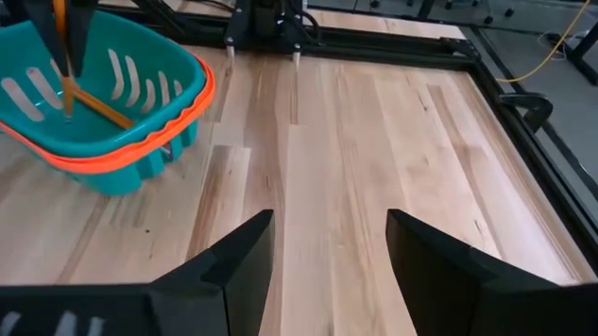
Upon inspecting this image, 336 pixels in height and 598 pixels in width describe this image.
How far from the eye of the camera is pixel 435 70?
1.719 feet

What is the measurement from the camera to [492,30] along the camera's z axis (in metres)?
2.610

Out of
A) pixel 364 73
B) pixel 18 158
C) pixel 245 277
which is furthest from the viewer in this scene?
pixel 364 73

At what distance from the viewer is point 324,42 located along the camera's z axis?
52.1 cm

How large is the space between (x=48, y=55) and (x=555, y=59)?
3165 millimetres

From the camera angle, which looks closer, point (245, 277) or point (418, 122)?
point (245, 277)

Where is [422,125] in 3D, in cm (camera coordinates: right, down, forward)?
(17.5, -6.1, 42.8)

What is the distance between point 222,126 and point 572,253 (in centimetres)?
41.7

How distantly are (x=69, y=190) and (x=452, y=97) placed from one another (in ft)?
1.705

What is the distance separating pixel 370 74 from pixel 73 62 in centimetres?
39.9

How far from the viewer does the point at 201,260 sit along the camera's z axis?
0.067m

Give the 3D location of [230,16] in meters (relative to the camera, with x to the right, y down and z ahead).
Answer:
(-0.115, -0.258, 0.519)

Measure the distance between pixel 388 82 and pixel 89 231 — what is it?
442mm

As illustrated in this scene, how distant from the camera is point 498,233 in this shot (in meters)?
0.324

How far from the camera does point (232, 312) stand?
0.062 metres

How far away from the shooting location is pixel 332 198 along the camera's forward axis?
0.333 m

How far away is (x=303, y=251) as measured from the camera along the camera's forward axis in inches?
11.42

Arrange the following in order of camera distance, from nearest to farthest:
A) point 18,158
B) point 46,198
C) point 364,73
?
point 46,198 → point 18,158 → point 364,73

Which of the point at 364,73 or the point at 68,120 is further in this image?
the point at 364,73

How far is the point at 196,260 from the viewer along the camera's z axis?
68 millimetres

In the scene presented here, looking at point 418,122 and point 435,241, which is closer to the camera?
point 435,241

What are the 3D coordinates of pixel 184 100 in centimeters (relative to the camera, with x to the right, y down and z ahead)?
(-9.2, -5.5, 24.8)

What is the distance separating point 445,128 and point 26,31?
0.501m
